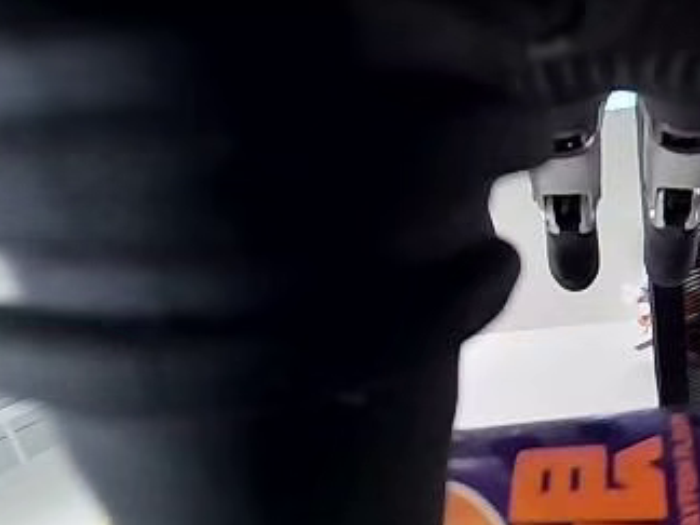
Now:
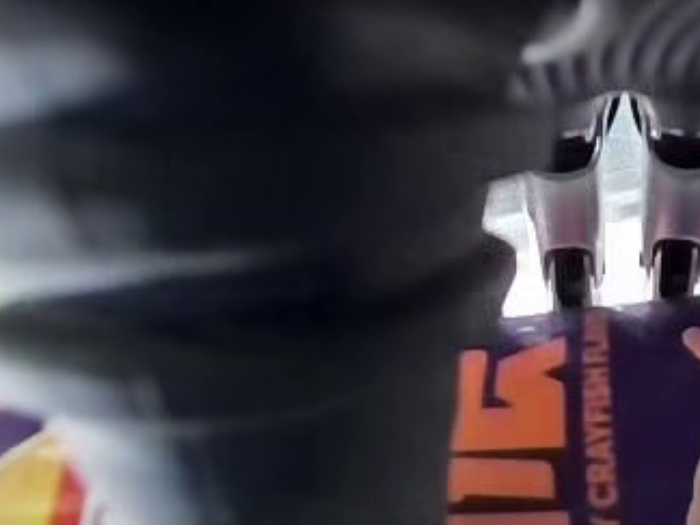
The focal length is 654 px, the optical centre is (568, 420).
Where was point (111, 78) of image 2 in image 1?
on the gripper
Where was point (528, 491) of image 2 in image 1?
moved
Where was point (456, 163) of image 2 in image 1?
on the gripper
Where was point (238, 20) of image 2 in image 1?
on the gripper
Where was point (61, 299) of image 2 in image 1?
on the gripper
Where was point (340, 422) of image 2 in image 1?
on the gripper
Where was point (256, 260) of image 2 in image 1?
on the gripper
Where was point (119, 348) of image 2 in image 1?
on the gripper
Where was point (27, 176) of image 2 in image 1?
on the gripper
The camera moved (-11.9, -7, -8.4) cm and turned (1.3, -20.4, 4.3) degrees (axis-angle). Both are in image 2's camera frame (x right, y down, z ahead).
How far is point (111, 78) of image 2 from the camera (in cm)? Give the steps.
Match in image 1: it moves with the camera, so can't triangulate
Depth: about 3.9 cm
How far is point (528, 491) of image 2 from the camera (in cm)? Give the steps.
Match in image 1: it moved, so can't triangulate
Depth: about 9.1 cm
